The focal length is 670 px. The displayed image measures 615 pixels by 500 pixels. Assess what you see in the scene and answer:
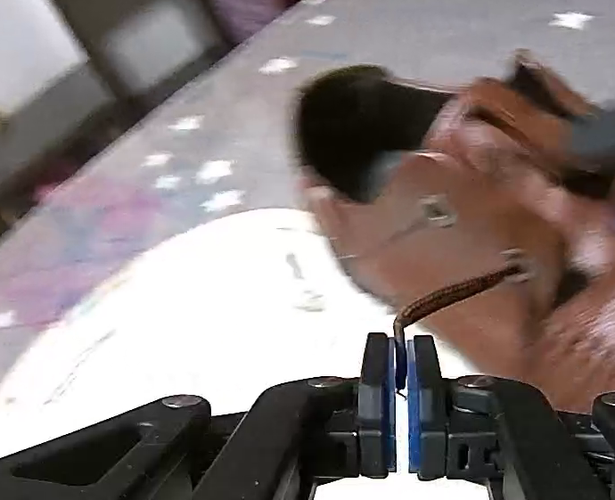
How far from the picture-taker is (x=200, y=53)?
2.317 meters

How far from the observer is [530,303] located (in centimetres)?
19.2

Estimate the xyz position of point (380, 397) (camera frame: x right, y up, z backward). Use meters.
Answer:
(0.012, -0.025, -0.110)

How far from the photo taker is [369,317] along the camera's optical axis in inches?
11.58

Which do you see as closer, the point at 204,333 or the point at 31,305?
the point at 204,333

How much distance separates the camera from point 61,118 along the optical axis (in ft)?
6.202

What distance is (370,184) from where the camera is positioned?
12.35 inches

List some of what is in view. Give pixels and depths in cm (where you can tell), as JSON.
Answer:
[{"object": "brown leather shoe", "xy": [589, 266], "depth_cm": 18.5}, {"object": "brown shoelace", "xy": [455, 295]}]

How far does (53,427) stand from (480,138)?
0.279 metres

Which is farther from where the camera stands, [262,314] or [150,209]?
[150,209]

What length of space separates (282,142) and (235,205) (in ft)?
0.192

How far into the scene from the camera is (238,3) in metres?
2.008

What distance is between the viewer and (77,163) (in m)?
1.886

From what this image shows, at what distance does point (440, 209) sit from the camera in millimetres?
208

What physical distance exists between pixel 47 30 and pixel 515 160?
7.466 ft

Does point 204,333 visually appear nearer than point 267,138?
Yes

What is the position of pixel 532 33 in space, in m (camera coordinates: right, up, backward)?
(0.145, 0.141, -0.400)

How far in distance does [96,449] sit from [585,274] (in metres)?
0.150
